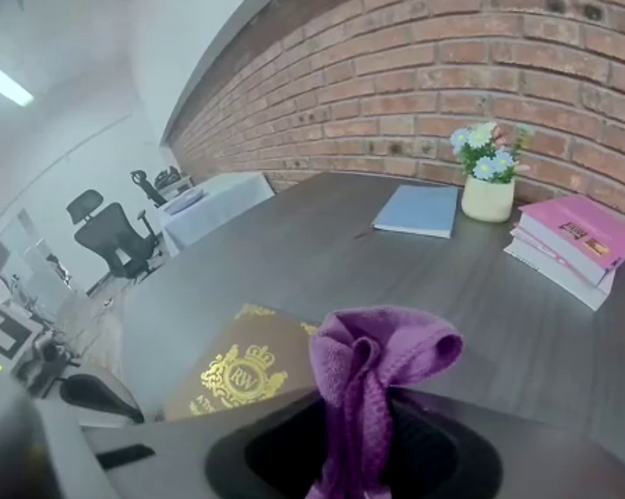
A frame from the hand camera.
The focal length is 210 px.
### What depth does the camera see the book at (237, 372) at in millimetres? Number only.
178

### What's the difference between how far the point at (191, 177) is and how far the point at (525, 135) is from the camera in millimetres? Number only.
2592

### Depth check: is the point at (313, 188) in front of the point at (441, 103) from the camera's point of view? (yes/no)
no

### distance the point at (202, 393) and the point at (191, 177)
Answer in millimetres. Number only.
3357

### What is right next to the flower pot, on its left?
A blue book

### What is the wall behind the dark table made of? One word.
Brick

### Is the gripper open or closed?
Closed on a purple cloth

